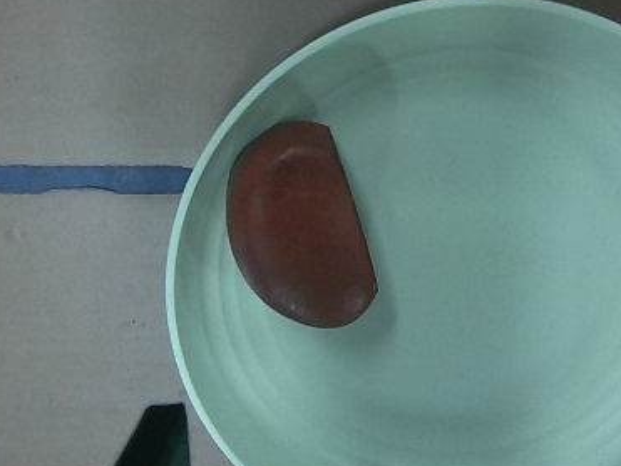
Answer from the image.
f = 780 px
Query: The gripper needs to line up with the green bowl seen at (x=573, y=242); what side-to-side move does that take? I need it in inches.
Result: Something like 2.4 inches to the right.
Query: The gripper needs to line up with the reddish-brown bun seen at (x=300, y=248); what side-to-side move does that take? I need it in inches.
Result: Something like 1.2 inches to the left.
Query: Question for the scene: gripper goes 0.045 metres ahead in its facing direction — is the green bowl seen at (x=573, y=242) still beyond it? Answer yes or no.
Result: Yes.
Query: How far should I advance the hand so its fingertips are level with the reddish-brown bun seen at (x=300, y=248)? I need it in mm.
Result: Around 73 millimetres to go.
